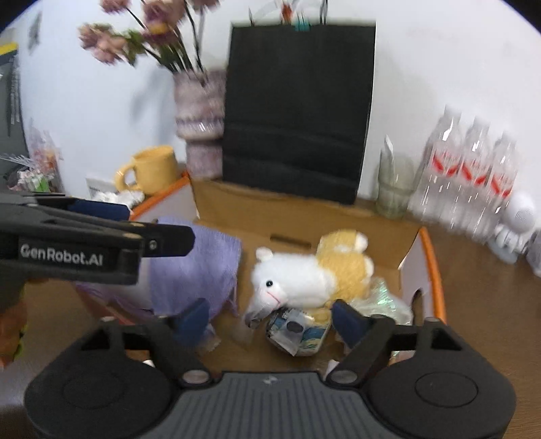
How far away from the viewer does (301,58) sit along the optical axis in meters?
0.313

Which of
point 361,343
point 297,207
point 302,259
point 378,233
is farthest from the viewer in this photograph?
point 297,207

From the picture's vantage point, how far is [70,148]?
968mm

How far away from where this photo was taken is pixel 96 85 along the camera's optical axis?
0.657 meters

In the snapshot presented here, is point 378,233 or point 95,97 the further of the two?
point 95,97

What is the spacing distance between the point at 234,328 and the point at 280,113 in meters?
0.333

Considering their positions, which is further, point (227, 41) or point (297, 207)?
point (227, 41)

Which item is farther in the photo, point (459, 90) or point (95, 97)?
point (95, 97)

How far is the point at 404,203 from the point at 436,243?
0.320 ft

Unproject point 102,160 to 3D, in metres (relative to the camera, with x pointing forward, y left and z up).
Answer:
(0.869, 0.734, 0.362)

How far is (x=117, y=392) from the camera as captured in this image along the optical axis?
0.043 metres

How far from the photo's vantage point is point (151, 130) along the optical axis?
2.182ft

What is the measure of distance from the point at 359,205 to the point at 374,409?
461 millimetres

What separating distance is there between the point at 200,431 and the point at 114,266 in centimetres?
7.6

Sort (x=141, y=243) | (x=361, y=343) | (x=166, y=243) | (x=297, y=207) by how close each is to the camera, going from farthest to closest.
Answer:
1. (x=297, y=207)
2. (x=166, y=243)
3. (x=141, y=243)
4. (x=361, y=343)

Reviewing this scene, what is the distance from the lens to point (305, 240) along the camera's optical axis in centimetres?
34.0

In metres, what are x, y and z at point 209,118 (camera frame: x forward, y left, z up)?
(0.443, 0.122, 0.247)

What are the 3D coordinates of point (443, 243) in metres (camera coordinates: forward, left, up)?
(0.369, -0.302, -0.001)

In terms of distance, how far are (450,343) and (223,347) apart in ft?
0.648

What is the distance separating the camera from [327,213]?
0.997 ft

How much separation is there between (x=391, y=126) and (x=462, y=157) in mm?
150

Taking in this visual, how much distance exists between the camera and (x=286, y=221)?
33.4 cm

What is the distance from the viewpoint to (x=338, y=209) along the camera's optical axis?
29.5cm
